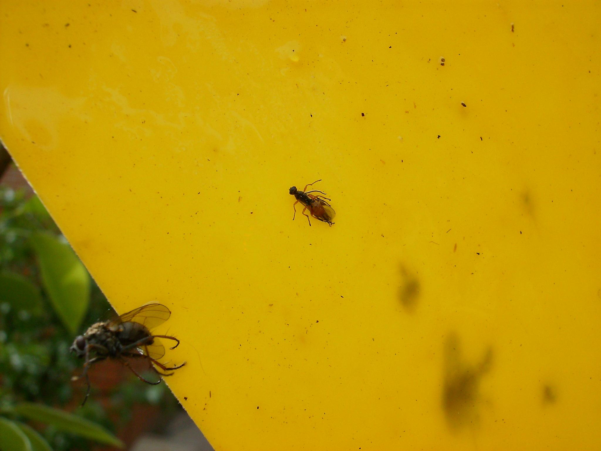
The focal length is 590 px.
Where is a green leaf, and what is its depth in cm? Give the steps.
Pixel: (63, 279)
Opposite edges: (45, 233), (79, 327)
Size in the image = sqrt((79 - 45)**2 + (327 - 233)**2) = 100 px
Physical size ~ 3.0 cm
Depth = focal length * physical size / size in the image = 590 * 3.0 / 100 = 17.7 cm
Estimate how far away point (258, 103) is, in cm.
12.4
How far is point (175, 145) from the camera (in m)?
0.12
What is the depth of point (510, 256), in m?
0.14
